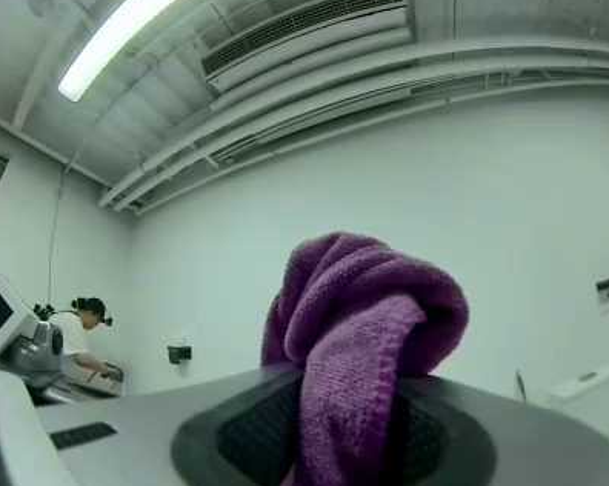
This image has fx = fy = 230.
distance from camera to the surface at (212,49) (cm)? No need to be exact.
118 cm or so.
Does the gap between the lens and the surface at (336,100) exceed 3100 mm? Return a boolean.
false
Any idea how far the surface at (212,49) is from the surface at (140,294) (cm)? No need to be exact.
About 219 cm apart.
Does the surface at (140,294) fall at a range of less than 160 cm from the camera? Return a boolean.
false
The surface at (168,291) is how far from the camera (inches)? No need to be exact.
It's roughly 76 in from the lens.
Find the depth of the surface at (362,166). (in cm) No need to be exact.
It's 150 cm away.
